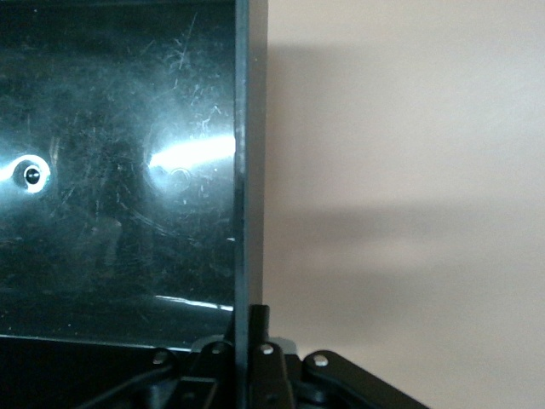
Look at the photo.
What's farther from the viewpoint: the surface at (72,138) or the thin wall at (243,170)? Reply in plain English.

Between the surface at (72,138) and the thin wall at (243,170), the one lying at greater depth is the surface at (72,138).

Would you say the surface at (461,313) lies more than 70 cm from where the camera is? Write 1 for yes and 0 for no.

0

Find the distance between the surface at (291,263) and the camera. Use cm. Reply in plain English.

The range from the camera to the surface at (291,263) is 28.2 cm.

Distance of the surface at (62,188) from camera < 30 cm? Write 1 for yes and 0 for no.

1

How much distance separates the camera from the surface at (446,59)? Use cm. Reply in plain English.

Relative to the camera, the surface at (446,59) sits at a depth of 26.7 cm.

